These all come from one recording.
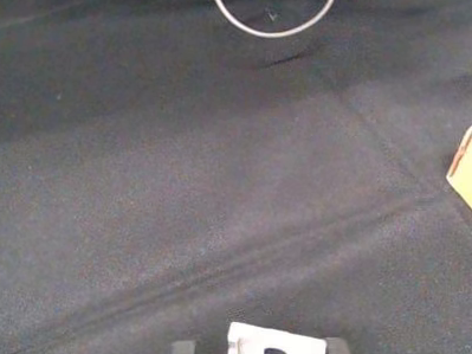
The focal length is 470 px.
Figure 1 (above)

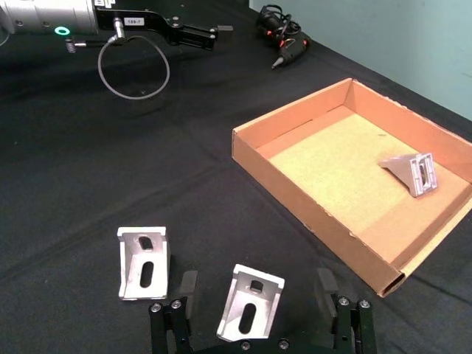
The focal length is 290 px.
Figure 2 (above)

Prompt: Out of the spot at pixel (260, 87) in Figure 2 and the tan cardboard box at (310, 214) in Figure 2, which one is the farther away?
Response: The spot at pixel (260, 87) in Figure 2.

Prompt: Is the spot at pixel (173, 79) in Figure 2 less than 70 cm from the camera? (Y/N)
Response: Y.

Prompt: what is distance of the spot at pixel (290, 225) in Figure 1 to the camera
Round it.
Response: 24 cm.

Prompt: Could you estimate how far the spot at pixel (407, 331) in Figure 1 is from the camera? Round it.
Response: 21 cm.

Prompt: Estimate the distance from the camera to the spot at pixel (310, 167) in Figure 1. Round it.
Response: 27 cm.

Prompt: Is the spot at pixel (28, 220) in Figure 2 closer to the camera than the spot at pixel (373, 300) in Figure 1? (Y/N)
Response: N.

